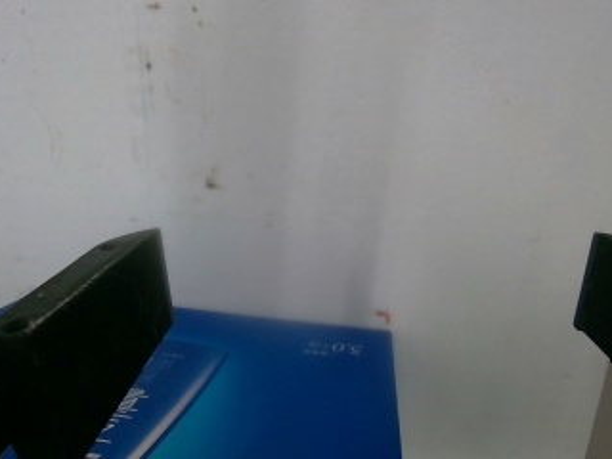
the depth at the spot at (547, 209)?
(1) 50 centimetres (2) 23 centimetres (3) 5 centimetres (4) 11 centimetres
2
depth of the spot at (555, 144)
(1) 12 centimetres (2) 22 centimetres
2
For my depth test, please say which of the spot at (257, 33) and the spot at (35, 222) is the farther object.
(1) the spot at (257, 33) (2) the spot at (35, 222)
2
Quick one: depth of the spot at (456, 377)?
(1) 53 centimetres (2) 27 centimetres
2
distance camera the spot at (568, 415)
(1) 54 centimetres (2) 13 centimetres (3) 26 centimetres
3
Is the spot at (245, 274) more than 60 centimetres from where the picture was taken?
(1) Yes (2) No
2
